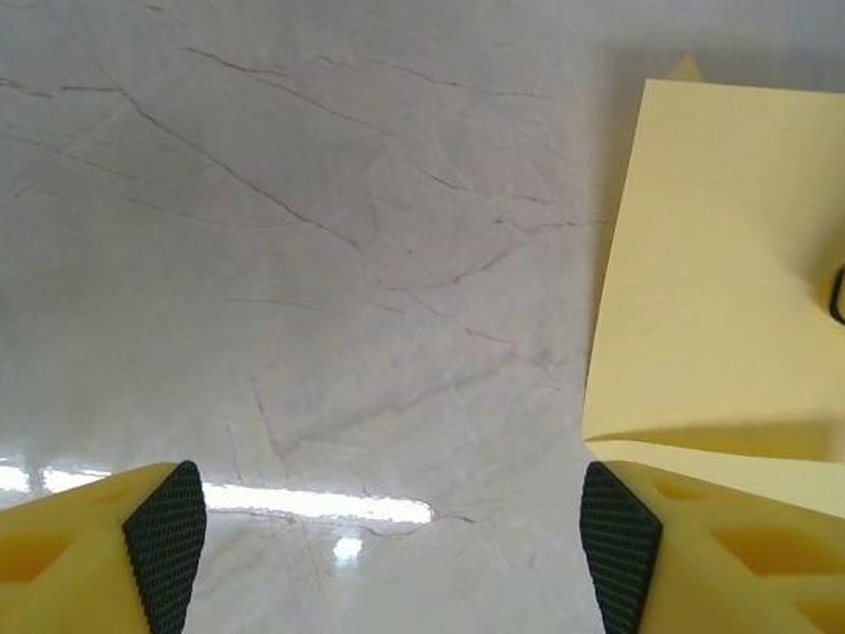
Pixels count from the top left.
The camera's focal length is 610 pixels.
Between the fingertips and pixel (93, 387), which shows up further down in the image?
the fingertips

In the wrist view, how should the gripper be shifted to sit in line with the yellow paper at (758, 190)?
right: 4.4 inches, up: 0.5 inches

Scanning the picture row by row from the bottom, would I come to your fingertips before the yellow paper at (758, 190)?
yes

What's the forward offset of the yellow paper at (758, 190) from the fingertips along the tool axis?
4.2 inches

